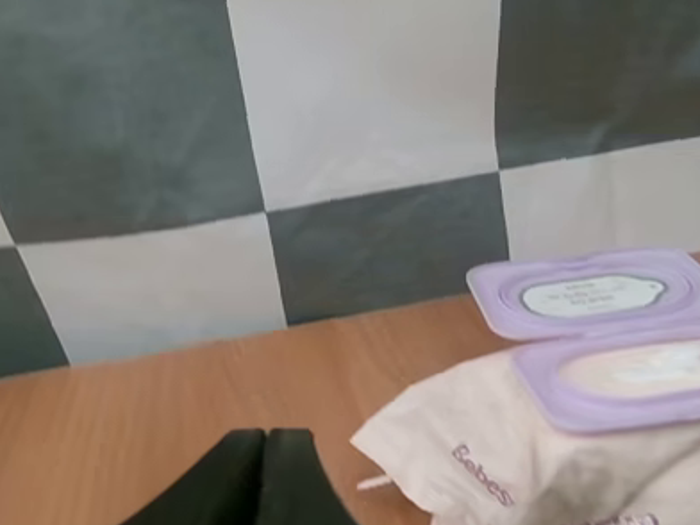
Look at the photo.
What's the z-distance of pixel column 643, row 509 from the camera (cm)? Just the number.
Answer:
21.9
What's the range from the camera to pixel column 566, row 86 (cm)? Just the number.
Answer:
44.2
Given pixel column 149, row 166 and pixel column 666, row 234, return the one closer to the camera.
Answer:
pixel column 149, row 166
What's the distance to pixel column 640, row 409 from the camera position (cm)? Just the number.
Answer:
22.9
